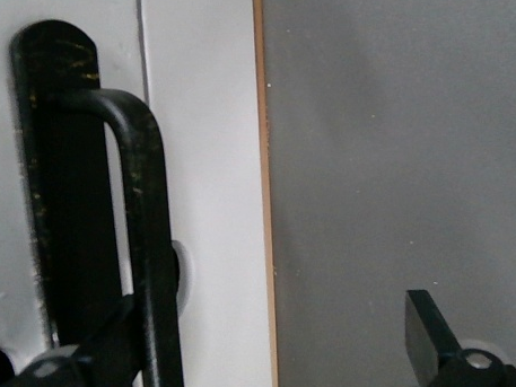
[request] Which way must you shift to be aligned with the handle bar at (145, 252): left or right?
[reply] left
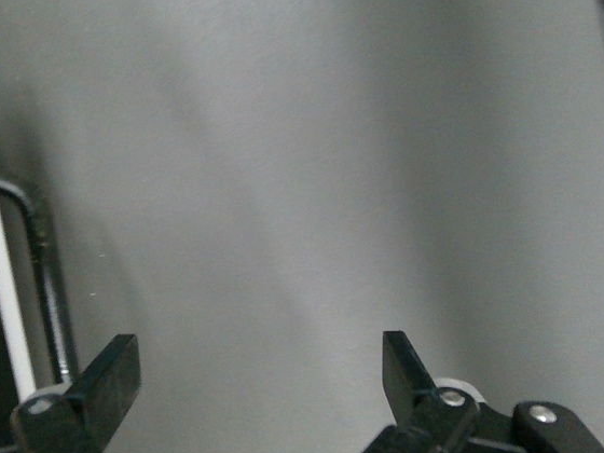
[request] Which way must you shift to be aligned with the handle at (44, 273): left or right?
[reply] left
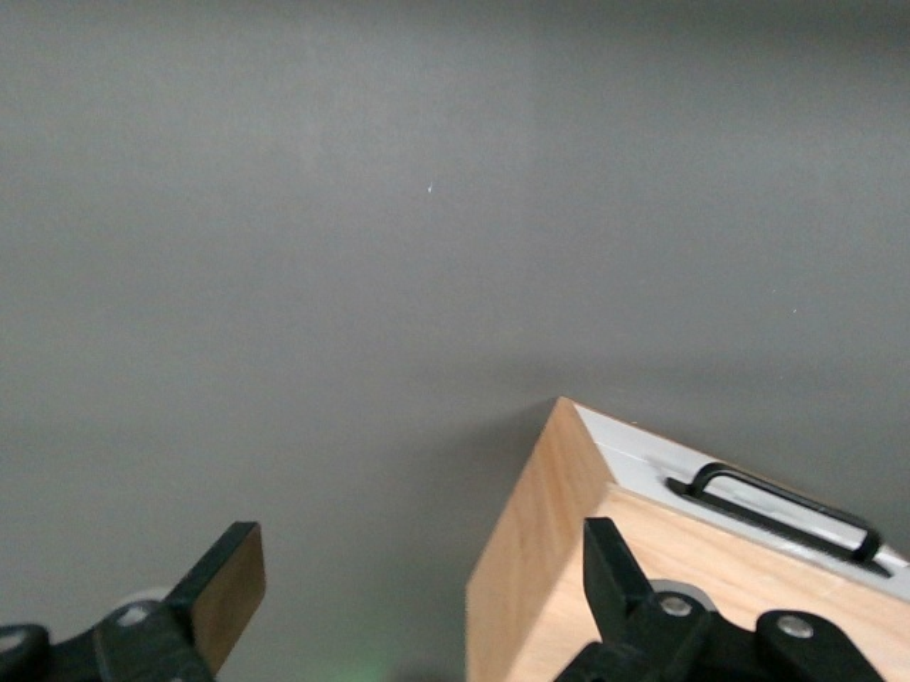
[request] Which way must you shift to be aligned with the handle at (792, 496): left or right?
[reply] right
